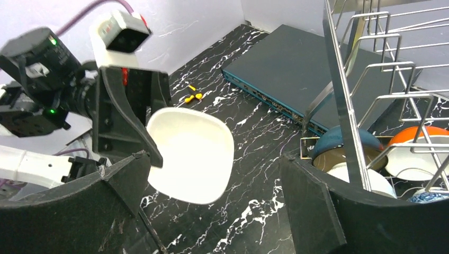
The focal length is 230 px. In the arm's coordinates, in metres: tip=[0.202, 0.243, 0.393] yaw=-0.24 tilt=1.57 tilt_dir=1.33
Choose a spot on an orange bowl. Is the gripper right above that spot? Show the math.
Orange bowl: at (406, 135)
Going straight down, the gripper lands: below the picture
Error right in the picture ≈ 0.259 m
Error up in the picture ≈ 0.147 m
Picture right, in the arm's axes = (cos(yaw), sin(yaw)) = (cos(-0.24), sin(-0.24)) = (0.971, -0.238)
Picture up, in the arm's axes = (-sin(yaw), cos(yaw)) = (0.238, 0.971)
Move = error right × picture right + error up × picture up = 0.259 × (0.971, -0.238) + 0.147 × (0.238, 0.971) = (0.286, 0.081) m
Target = tip + move = (0.202, 0.243) + (0.286, 0.081) = (0.488, 0.324) m
Distance to move = √(0.286² + 0.081²) = 0.297 m
Lined up (within 0.02 m)? 0.297 ≥ 0.02, so no
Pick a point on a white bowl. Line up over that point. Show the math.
White bowl: at (192, 137)
Going straight down, the gripper lands: below the picture
Error right in the picture ≈ -0.044 m
Error up in the picture ≈ 0.074 m
Picture right, in the arm's axes = (cos(yaw), sin(yaw)) = (cos(-0.24), sin(-0.24)) = (0.971, -0.238)
Picture up, in the arm's axes = (-sin(yaw), cos(yaw)) = (0.238, 0.971)
Move = error right × picture right + error up × picture up = -0.044 × (0.971, -0.238) + 0.074 × (0.238, 0.971) = (-0.025, 0.082) m
Target = tip + move = (0.202, 0.243) + (-0.025, 0.082) = (0.177, 0.325) m
Distance to move = √((-0.025)² + 0.082²) = 0.086 m
Lined up to begin with (within 0.02 m)? 0.086 ≥ 0.02, so no
